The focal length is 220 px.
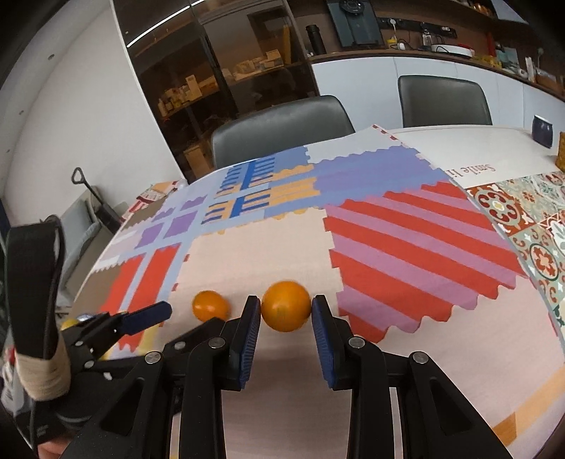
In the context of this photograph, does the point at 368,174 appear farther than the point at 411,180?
Yes

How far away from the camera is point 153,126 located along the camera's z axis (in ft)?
3.80

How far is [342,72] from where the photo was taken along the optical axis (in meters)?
0.69

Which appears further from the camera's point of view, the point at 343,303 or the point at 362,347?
the point at 343,303

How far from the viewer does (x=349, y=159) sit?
349mm

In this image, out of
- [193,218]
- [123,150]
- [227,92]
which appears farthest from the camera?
[123,150]

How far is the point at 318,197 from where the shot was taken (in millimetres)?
283

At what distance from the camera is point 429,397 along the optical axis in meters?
0.04

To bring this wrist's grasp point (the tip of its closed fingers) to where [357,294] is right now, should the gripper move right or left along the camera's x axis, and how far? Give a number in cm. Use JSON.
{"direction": "right", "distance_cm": 5.6}

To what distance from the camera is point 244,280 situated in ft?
0.69

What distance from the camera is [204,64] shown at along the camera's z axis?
0.78 meters

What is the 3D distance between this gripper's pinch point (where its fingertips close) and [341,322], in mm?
45

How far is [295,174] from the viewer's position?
1.170ft

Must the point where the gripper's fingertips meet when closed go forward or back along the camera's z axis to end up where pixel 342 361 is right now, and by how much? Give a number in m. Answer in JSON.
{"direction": "back", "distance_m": 0.061}

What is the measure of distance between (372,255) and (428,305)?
0.07 m

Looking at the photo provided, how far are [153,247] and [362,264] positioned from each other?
0.33 m

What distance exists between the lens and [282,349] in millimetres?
148

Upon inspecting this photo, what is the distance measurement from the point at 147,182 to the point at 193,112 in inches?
31.80

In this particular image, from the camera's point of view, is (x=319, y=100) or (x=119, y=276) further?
(x=319, y=100)

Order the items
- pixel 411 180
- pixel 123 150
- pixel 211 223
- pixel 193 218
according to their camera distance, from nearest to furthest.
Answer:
pixel 411 180 → pixel 211 223 → pixel 193 218 → pixel 123 150

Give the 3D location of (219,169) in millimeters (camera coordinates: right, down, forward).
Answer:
(-174, -193, 525)

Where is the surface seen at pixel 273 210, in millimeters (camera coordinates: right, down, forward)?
(-17, -45, 293)

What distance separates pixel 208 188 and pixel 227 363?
437 mm

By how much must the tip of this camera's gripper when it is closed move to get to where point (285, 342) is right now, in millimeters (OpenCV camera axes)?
(-1, 38, 23)

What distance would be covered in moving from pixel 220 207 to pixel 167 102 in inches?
41.96

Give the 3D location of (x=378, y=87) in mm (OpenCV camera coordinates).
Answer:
(407, -687, 713)

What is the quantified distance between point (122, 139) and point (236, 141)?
4.624 feet
